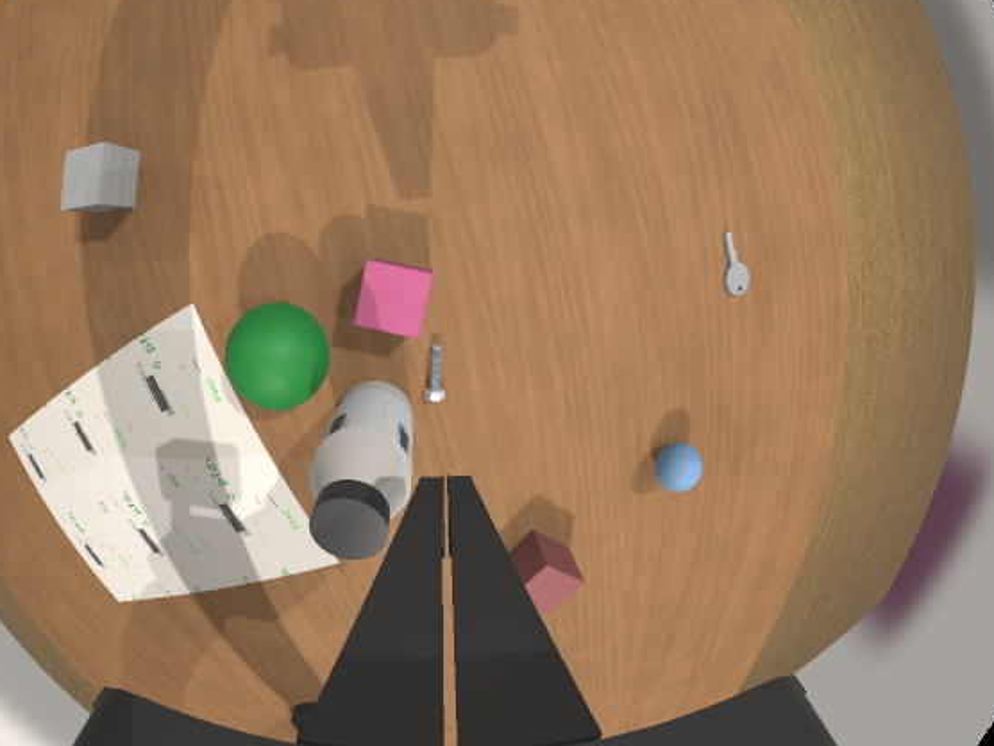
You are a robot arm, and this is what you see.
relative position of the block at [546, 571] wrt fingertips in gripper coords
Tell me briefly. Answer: The fingertips need to go 2.6 inches right, 4.7 inches down and 3.2 inches forward.
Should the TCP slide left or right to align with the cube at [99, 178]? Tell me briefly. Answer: Easy: left.
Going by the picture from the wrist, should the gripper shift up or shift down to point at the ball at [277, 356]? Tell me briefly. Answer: The answer is up.
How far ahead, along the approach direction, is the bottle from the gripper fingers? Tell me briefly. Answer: Approx. 0.9 inches.
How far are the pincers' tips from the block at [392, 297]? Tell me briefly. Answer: My estimate: 4.0 inches.
